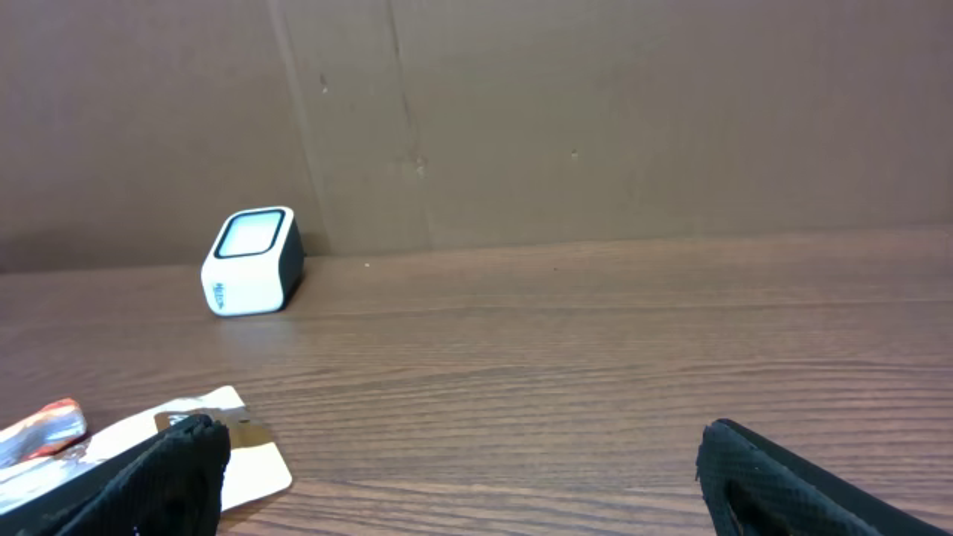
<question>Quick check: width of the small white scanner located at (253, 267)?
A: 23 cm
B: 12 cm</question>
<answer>B</answer>
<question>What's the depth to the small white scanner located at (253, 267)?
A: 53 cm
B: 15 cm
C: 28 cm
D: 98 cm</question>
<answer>A</answer>
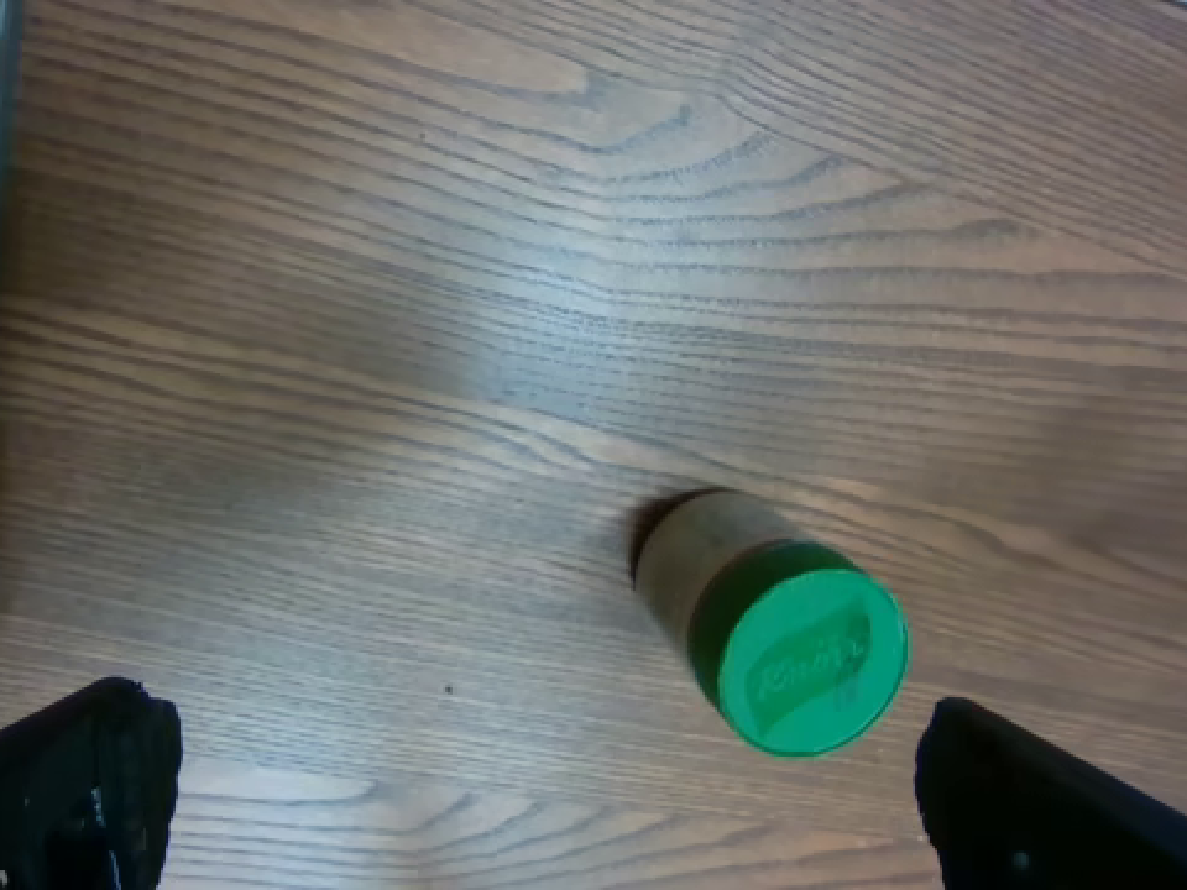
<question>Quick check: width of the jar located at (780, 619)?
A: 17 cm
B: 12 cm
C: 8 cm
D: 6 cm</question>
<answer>D</answer>
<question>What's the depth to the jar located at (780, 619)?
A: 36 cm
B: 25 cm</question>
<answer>B</answer>
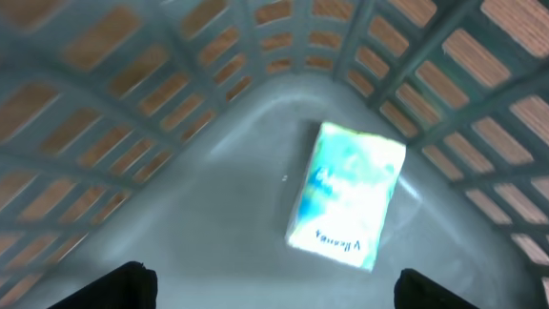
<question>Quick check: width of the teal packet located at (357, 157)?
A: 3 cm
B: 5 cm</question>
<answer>B</answer>
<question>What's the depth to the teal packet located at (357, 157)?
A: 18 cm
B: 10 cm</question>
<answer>A</answer>
